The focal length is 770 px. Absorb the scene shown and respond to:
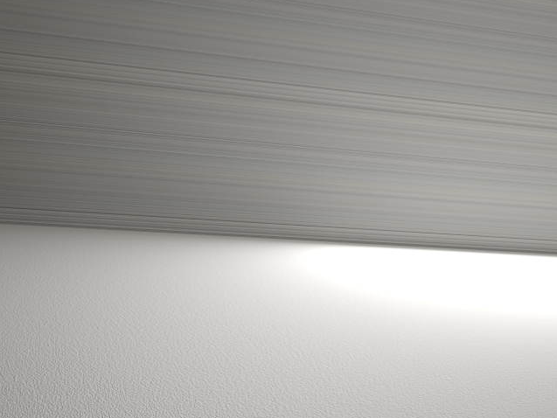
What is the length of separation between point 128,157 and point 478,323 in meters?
2.30

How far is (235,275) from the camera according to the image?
3.59m

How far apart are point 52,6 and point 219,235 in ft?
5.42

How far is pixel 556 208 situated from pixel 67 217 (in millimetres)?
3296

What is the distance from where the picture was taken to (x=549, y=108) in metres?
5.31

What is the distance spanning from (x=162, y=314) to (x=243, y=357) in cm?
51

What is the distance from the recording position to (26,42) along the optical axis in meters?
4.27

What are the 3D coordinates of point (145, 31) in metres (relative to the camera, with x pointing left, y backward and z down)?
(0.77, -4.45, -1.03)

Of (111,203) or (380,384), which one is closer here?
(380,384)

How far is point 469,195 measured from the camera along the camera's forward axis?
205 inches

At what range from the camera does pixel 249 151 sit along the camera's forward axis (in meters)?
4.73

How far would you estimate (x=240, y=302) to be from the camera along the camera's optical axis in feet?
10.1

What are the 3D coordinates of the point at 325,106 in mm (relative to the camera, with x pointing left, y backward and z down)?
(-294, -4836, -643)

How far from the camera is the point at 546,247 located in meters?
5.45

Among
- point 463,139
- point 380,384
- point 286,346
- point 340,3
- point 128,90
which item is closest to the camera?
point 380,384

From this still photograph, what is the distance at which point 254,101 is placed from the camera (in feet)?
15.4

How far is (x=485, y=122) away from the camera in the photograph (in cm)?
518

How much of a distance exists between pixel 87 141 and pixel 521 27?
2929 mm

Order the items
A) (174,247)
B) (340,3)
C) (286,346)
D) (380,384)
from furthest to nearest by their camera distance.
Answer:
1. (340,3)
2. (174,247)
3. (286,346)
4. (380,384)

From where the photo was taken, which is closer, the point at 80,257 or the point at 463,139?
the point at 80,257

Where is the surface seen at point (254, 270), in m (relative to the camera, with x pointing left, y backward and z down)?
(0.12, -3.75, 0.30)

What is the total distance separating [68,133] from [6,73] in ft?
1.54

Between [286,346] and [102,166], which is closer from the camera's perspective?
[286,346]
